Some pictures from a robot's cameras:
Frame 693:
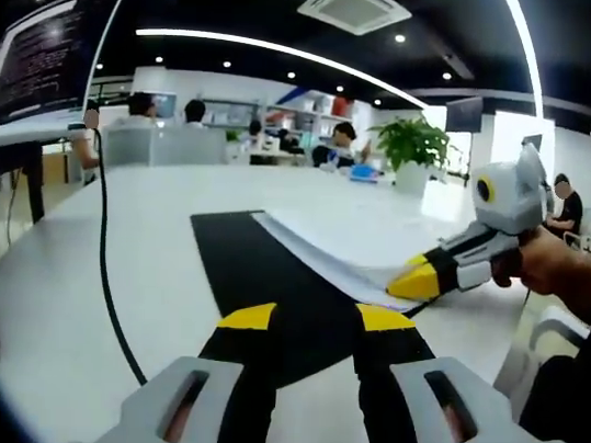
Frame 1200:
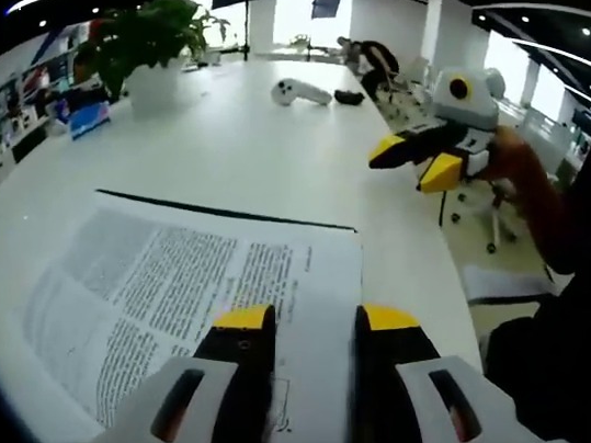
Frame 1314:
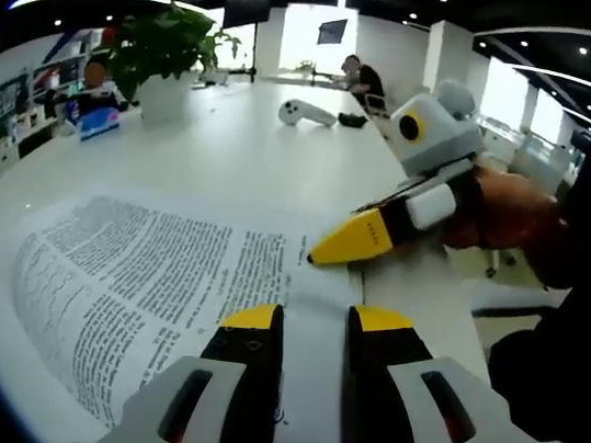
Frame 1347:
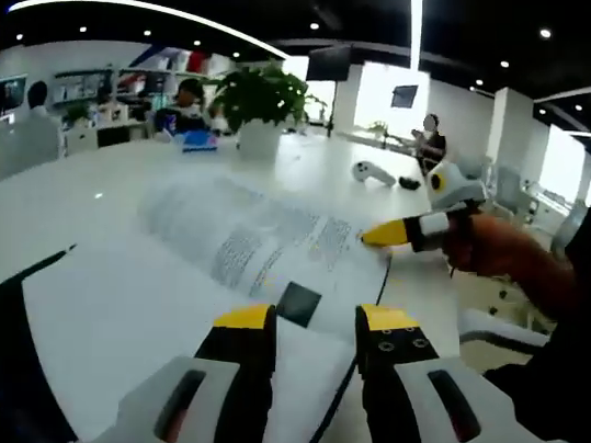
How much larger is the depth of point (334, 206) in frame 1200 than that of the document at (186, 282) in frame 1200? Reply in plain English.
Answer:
My estimate is 7.4 centimeters.
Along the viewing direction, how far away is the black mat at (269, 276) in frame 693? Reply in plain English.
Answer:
That's 22.0 centimeters.
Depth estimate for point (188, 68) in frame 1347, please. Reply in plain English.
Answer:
418.1 centimeters.
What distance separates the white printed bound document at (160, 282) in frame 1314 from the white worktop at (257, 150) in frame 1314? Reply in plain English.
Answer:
~25.8 centimeters
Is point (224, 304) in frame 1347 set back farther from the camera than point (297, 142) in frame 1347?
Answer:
no
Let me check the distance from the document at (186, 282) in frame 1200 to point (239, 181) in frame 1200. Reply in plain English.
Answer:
Somewhere around 13.1 centimeters.
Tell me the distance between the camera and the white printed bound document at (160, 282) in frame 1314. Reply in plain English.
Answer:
13.0 centimeters, roughly.
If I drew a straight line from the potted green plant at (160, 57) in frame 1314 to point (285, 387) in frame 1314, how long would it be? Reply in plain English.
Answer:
About 59.8 centimeters, straight-line.
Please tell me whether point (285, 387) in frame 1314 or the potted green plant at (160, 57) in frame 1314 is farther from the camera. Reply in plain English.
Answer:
The potted green plant at (160, 57) in frame 1314 is more distant.
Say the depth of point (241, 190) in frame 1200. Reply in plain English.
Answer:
The depth is 22.9 centimeters.
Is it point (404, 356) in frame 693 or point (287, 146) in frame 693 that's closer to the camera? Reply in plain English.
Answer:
Closer: point (404, 356) in frame 693
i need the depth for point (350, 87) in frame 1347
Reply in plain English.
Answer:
Close to 449.3 centimeters.
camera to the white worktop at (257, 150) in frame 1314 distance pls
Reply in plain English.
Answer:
I'd estimate 34.0 centimeters.
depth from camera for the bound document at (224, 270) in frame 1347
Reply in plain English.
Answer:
Estimated at 21.0 centimeters.
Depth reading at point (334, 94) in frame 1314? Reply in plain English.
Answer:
It's 110.4 centimeters away.
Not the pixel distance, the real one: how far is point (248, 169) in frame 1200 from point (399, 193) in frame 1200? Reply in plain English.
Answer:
Straight line: 17.2 centimeters.
